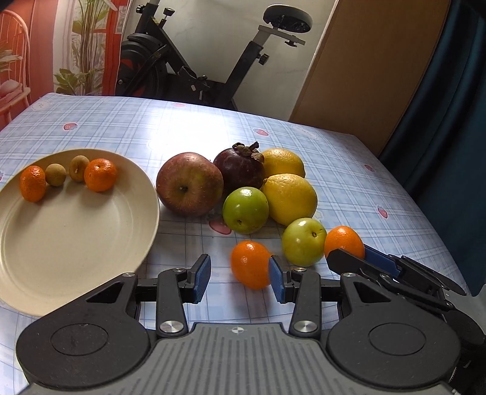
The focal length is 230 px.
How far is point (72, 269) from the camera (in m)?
0.149
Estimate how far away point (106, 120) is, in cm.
32.1
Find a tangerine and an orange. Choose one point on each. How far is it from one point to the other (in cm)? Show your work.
Tangerine: at (343, 238), depth ~ 17.2 cm
Orange: at (250, 257), depth ~ 17.8 cm
Gap across the image ~ 7.8 cm
Depth gap = 17.8 - 17.2 = 0.6 cm
Straight-line distance = sqrt(gap across the image**2 + depth gap**2) = sqrt(7.8**2 + 0.6**2) = 7.8 cm
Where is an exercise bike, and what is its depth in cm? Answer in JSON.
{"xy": [147, 51], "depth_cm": 86.0}
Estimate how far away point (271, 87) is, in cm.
114.0
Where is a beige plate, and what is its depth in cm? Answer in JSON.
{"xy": [63, 244], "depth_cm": 16.0}
